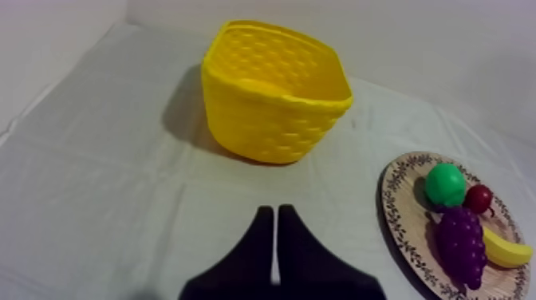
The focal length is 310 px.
Sliding a ruler held flat across the picture from its top edge downward, which of the banana or the small red fruit at pixel [478, 196] does the ruler reach first?
(1) the small red fruit
(2) the banana
1
Suppose a robot drags the banana a little to the right. Relative to the image, is that toward the centre or away from the centre?
(1) toward the centre
(2) away from the centre
2
